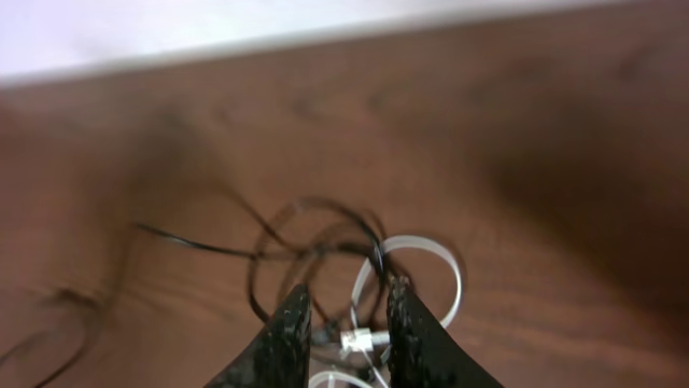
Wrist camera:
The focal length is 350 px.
Operator: what is distance of the spot at (136, 361) to the camera
Robot: 36.2 centimetres
Operator: Can you tell how far the spot at (41, 71) is from the camera?
Robot: 59.0 centimetres
Operator: Need depth of the spot at (235, 18) from the camera.
Robot: 43.6 centimetres
Operator: Who's farther from the camera here, the spot at (116, 331) or the spot at (151, 163)?
Robot: the spot at (151, 163)
Operator: What's the depth to the spot at (120, 82)?
Robot: 53.0 centimetres
